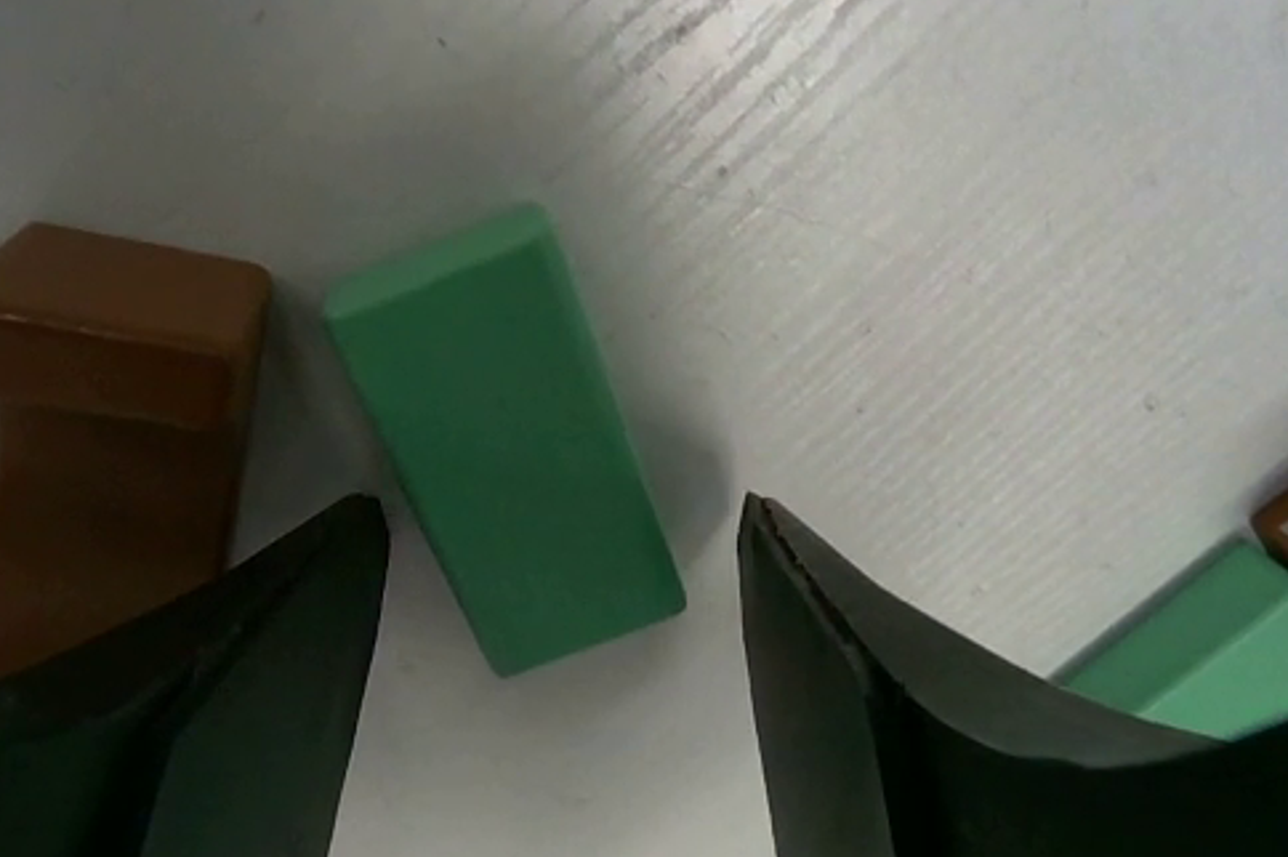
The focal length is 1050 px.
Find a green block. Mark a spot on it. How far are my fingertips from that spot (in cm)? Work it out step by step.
Where the fingertips would meet: at (557, 520), depth ≈ 14.9 cm
Green block: at (461, 336), depth ≈ 12.6 cm
Forward = object depth - fingertip depth = 12.6 - 14.9 = -2.3 cm
Right of the fingertips ≈ -1.1 cm
Down from the fingertips ≈ -2.5 cm
Total distance = √(forward² + right² + down²) = √((-2.3)² + (-1.1)² + (-2.5)²) = 3.6 cm
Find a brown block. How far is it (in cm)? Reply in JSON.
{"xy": [107, 347], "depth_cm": 10.4}
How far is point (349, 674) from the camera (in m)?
0.131
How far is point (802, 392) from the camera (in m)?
0.152
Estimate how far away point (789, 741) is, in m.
0.112
